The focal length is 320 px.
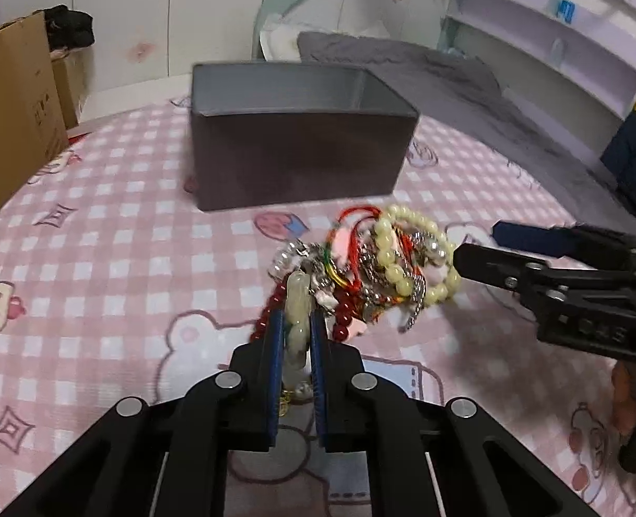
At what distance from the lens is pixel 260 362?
0.091m

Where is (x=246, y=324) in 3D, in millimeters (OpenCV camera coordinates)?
(-34, 32, 149)

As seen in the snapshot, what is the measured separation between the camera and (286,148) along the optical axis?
0.570 feet

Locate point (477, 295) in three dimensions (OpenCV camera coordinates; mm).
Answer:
(100, 24, 185)

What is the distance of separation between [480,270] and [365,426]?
0.108m

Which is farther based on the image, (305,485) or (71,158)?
(71,158)

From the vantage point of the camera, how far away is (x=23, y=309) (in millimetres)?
119

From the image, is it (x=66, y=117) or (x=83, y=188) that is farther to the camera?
(x=66, y=117)

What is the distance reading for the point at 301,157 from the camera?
182mm

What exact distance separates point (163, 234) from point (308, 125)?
104 millimetres

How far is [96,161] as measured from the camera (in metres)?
0.204

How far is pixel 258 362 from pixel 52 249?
0.157 metres

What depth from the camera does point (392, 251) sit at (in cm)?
16.7

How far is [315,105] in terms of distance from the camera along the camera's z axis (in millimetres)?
251

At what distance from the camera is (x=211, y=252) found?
0.172 metres

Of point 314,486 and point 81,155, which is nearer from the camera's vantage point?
point 314,486

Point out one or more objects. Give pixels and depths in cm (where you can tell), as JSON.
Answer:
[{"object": "cream bead bracelet", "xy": [404, 255]}, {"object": "pale green jade pendant", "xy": [297, 303], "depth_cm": 12.1}, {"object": "dark red bead bracelet", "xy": [342, 318]}]

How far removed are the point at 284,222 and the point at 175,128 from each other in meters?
0.148
